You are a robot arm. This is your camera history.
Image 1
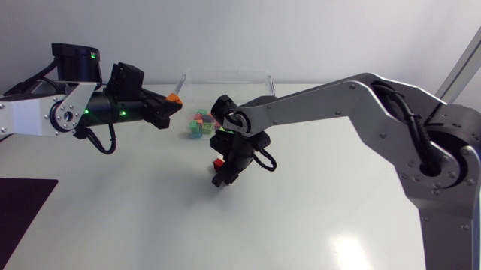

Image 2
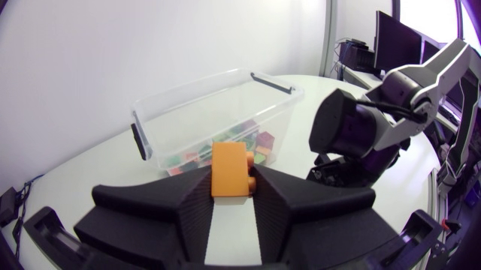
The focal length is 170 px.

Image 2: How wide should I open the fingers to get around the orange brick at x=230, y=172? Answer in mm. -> 21
